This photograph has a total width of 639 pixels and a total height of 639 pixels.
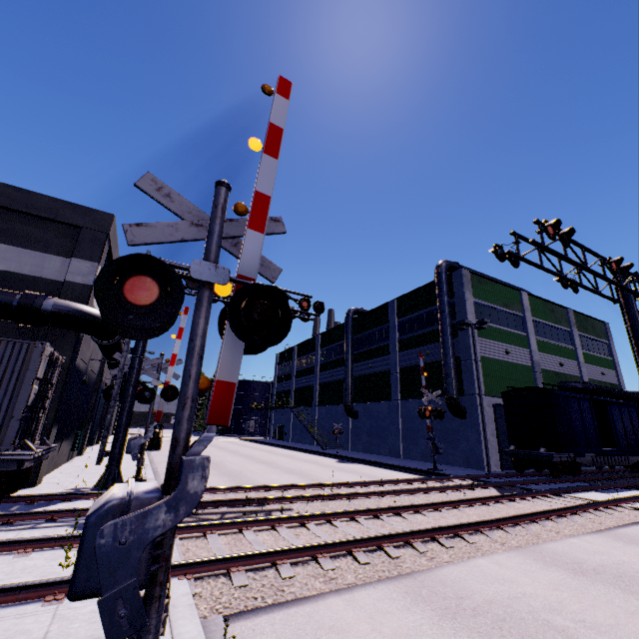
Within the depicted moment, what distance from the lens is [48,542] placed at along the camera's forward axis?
5.90 m

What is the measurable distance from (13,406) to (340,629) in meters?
8.71

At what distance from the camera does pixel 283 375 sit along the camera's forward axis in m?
55.0

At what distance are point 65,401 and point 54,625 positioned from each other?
41.6ft

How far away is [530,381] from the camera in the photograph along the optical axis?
2659 centimetres

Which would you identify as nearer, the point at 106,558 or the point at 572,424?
the point at 106,558

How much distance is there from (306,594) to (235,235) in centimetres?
555

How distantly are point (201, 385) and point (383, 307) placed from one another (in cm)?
3189

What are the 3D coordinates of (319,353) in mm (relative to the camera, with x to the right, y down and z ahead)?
(-70, 4852, 45000)

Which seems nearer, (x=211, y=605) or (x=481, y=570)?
(x=211, y=605)

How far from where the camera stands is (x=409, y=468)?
2116cm

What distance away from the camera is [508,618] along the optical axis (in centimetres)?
475

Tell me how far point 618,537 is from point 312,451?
87.9ft

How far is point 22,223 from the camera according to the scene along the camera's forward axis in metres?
12.8

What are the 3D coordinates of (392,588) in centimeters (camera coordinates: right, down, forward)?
(126, 463, 550)

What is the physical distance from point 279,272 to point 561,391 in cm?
2123

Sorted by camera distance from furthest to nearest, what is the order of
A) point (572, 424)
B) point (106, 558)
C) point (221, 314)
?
point (572, 424) → point (221, 314) → point (106, 558)

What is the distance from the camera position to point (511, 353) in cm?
2633

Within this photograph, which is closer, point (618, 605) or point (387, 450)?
point (618, 605)

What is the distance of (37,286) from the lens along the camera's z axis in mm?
12453

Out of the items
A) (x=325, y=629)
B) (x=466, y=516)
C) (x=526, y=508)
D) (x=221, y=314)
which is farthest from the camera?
(x=526, y=508)

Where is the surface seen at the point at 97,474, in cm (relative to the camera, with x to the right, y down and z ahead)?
(-956, 668, 1374)

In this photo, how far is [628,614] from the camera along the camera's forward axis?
499 centimetres
